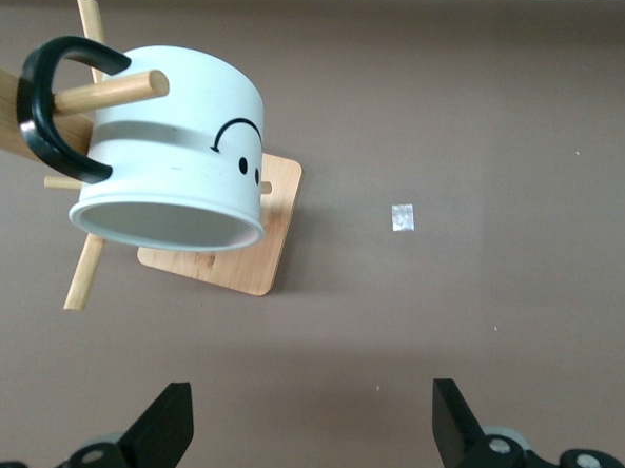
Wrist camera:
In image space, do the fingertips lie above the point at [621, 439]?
Yes.
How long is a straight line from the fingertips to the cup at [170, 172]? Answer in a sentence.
I'd put it at 0.113 m.
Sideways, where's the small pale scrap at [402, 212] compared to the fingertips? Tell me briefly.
Maybe 0.081 m to the right.
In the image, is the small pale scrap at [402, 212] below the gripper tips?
No.
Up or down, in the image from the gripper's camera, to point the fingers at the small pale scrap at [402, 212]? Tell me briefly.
Needs to go up.
